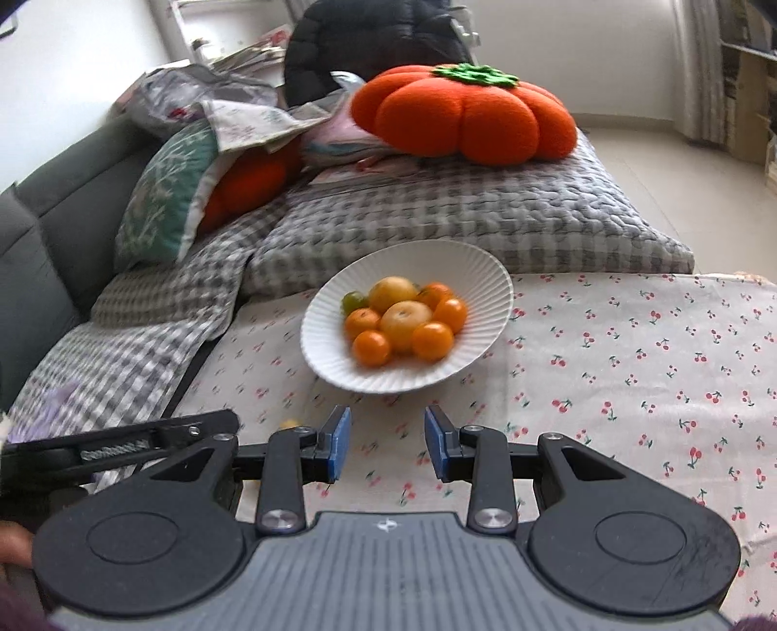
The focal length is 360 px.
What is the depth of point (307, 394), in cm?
35.9
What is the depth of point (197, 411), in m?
0.386
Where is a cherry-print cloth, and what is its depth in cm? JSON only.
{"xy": [656, 371], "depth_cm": 25.7}
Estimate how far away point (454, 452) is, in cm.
9.7
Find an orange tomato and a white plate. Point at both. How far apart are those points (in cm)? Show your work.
Orange tomato: at (432, 338), depth ≈ 29.9 cm
White plate: at (479, 279), depth ≈ 35.7 cm
Offset across the image ≈ 8.1 cm
Depth offset = 35.7 − 29.9 = 5.8 cm
Straight-line distance = √(offset across the image² + depth offset²) = √(8.1² + 5.8²) = 10.0 cm
